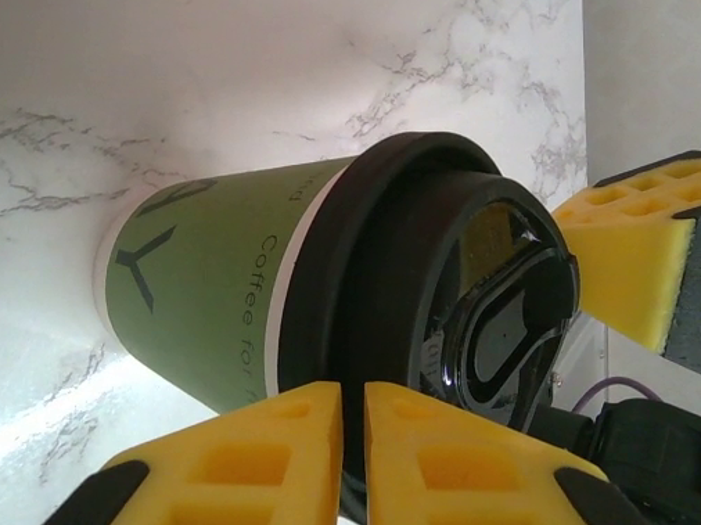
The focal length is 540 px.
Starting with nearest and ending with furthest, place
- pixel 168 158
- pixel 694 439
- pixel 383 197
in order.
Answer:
pixel 383 197, pixel 168 158, pixel 694 439

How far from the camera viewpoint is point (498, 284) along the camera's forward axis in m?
0.120

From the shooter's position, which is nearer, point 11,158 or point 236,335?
point 236,335

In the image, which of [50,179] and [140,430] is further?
[140,430]

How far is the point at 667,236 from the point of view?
12.6 cm

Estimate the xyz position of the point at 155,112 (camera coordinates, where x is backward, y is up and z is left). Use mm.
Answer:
(-180, 50, 66)

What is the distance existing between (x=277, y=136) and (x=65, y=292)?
0.102 meters

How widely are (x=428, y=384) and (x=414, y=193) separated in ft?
0.125

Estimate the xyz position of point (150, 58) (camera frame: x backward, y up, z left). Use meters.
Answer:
(-0.176, 0.067, 0.066)

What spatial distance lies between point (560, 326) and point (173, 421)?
14.0 centimetres

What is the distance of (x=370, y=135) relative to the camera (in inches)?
10.68

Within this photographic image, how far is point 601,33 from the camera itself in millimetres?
557

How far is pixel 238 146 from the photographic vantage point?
0.685ft

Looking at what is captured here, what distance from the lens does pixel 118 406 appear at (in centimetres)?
18.3

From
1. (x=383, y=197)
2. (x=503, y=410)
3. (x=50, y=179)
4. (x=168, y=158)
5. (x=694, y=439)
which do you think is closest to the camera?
(x=383, y=197)

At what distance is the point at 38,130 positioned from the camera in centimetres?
15.3

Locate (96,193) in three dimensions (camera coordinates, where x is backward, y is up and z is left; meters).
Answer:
(-0.168, 0.022, 0.080)

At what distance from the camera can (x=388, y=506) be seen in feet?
0.193

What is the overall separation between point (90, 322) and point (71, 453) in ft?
0.137

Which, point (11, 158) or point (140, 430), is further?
point (140, 430)

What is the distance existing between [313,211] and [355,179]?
0.034 feet

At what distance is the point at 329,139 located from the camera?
0.814 feet
